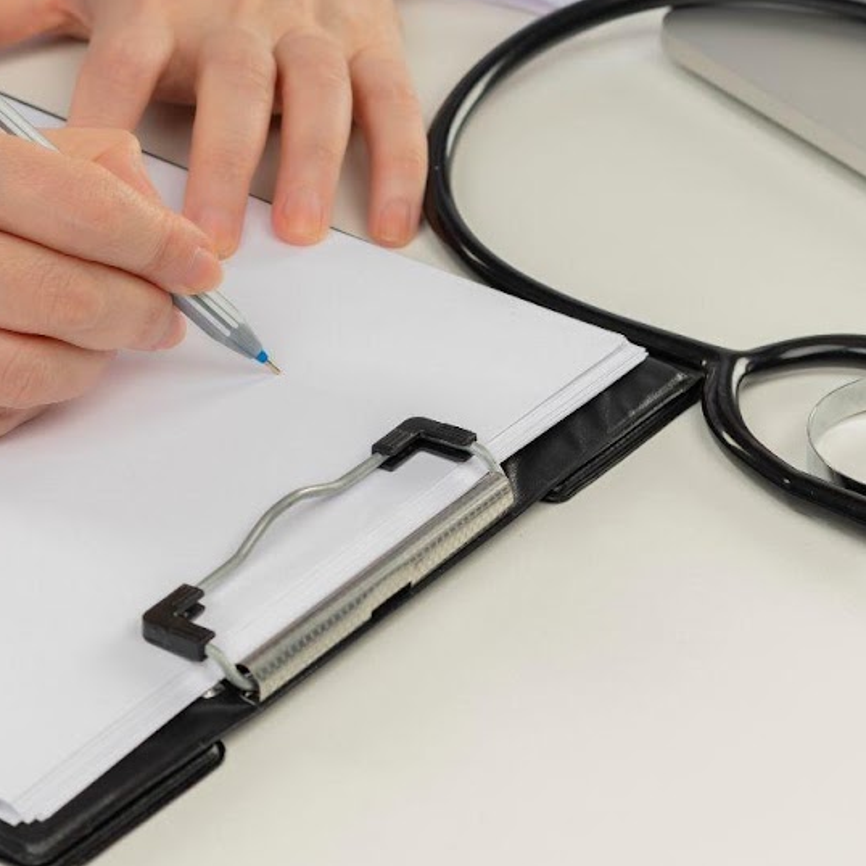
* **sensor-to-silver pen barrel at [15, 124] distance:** 76.5 cm
